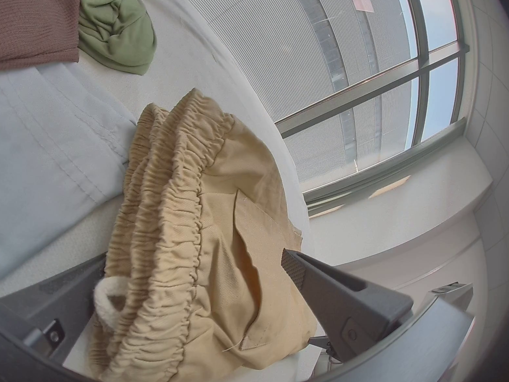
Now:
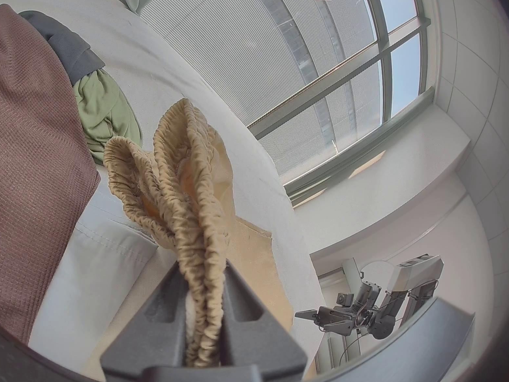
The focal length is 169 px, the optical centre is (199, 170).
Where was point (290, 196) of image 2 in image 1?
[307, 205]
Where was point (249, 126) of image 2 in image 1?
[275, 123]
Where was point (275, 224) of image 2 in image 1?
[293, 225]
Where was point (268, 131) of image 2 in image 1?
[291, 132]
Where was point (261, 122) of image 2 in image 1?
[287, 122]
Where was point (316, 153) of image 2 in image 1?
[339, 166]
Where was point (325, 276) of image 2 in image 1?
hidden
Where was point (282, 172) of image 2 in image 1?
[302, 180]
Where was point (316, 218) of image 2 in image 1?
[327, 235]
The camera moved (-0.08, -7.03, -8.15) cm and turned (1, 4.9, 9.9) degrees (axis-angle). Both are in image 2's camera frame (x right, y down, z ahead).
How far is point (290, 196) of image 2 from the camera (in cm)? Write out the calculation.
Match in image 1: (307, 205)
Lens distortion: too large to triangulate
Depth by eye ≈ 193.8 cm
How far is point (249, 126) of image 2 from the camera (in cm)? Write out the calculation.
Match in image 1: (275, 123)
Lens distortion: too large to triangulate
Depth by eye ≈ 151.5 cm
